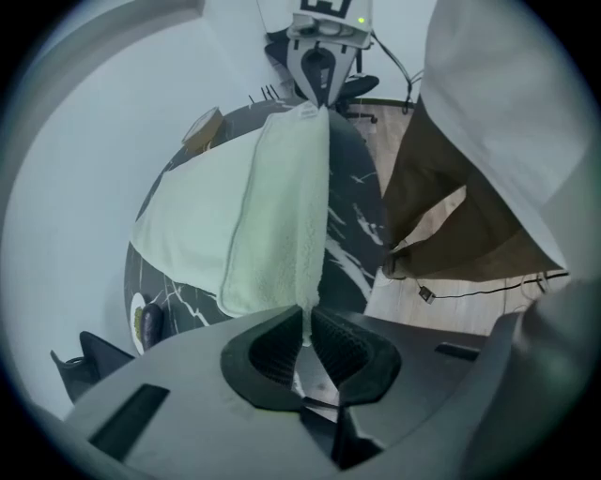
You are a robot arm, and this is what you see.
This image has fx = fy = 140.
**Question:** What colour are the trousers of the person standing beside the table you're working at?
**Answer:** The person's trousers are brown.

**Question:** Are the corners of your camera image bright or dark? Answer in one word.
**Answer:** Dark.

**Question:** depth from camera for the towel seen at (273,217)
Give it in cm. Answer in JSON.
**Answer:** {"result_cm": 14.9}

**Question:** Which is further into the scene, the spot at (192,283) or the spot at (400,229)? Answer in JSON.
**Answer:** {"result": "spot at (400,229)"}

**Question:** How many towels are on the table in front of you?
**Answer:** There is one towel on the table.

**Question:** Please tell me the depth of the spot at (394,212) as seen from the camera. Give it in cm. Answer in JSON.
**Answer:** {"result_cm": 39.7}

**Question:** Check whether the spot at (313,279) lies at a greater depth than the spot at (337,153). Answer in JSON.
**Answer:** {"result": false}

